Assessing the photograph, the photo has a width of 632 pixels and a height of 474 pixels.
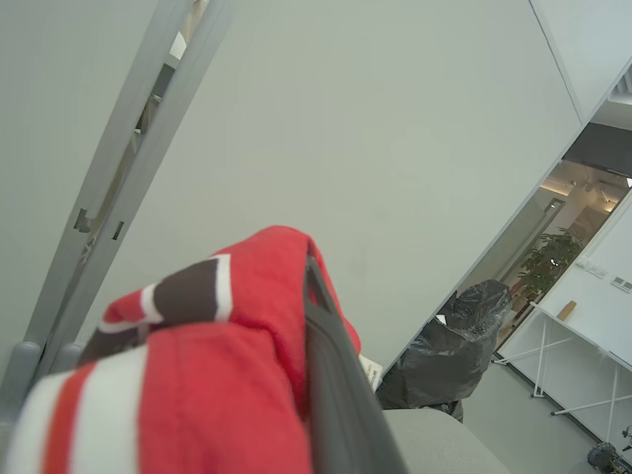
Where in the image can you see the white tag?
(368,371)

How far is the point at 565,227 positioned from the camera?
3.475 meters

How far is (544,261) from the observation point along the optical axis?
3.519 m

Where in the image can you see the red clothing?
[228, 395]

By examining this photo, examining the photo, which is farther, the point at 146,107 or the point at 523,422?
the point at 523,422

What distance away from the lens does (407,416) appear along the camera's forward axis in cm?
79.5

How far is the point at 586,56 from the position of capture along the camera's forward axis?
2.716 ft

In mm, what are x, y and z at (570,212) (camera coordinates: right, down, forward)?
(2564, -250, 3466)

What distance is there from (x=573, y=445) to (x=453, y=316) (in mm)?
2056

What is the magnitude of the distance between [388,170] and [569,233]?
3.644m

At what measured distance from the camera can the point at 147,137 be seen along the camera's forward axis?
44.0 centimetres

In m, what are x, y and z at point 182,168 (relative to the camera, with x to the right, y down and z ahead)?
(-0.207, -0.106, 0.481)

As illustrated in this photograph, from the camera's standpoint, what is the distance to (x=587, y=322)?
263.2cm

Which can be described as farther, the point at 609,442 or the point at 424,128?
the point at 609,442

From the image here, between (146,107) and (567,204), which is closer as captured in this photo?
(146,107)

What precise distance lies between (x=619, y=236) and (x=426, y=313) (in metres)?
2.522

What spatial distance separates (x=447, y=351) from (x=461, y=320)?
238 millimetres

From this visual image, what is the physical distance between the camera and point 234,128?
1.612 ft

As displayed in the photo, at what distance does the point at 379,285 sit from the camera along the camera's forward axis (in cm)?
86.3

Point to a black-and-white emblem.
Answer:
(185, 295)
